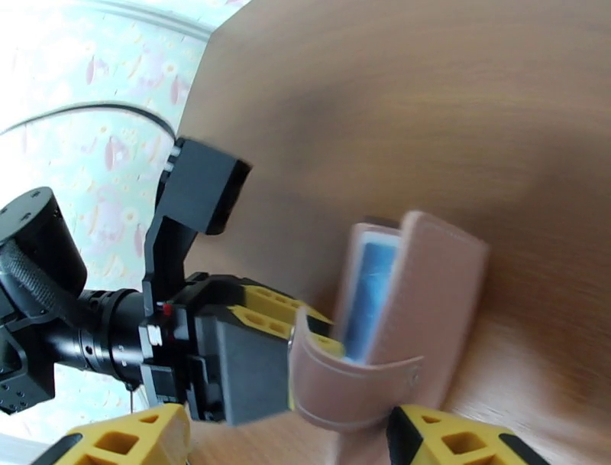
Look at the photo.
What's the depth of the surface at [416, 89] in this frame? Maybe 167 millimetres.
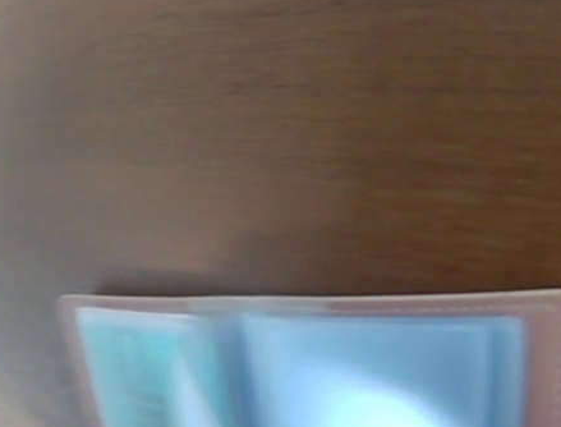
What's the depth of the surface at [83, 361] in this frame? Maybe 187 millimetres.
